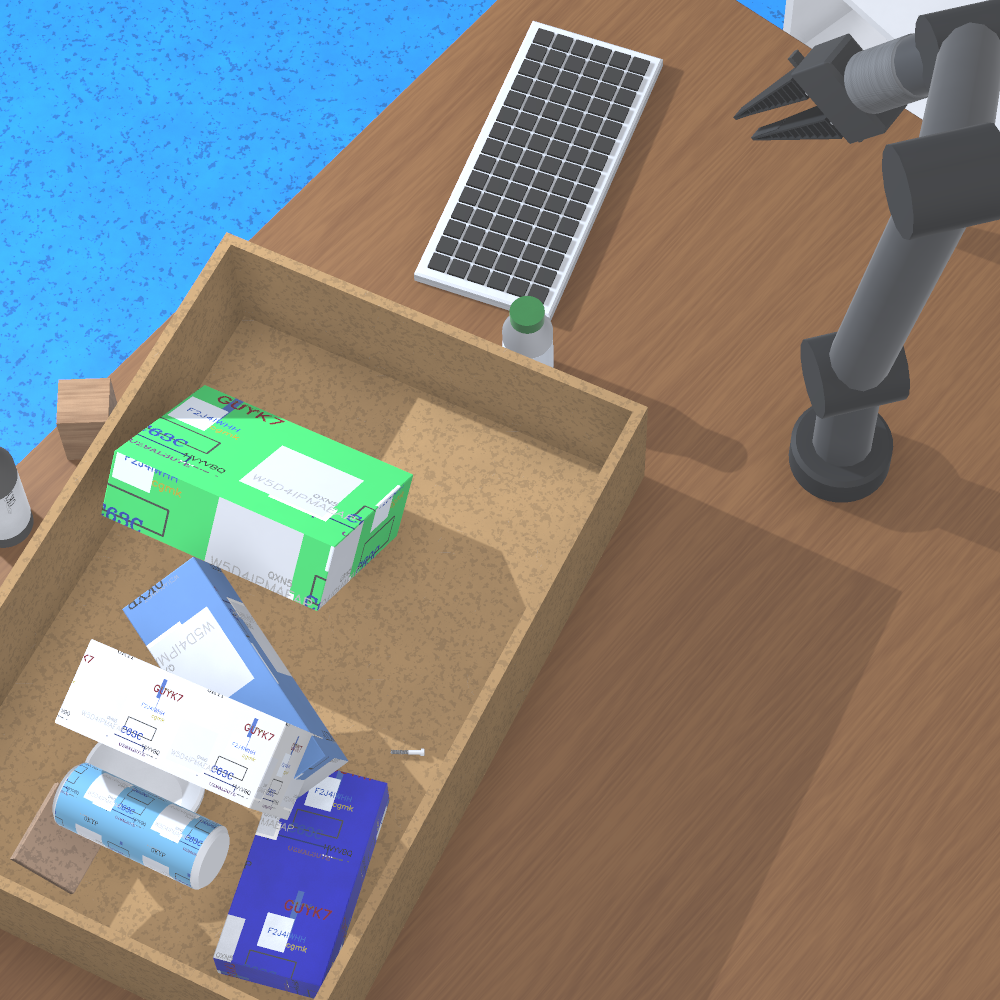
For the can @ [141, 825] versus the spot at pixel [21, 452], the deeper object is the spot at pixel [21, 452].
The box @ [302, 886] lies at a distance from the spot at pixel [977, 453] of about 0.70 m.
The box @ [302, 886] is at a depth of 2.30 m.
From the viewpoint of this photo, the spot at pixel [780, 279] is 2.61 m away.
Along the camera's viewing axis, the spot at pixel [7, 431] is 3.62 m out.
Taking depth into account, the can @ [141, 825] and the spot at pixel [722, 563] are 0.56 m apart.
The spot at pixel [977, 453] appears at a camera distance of 2.52 m.
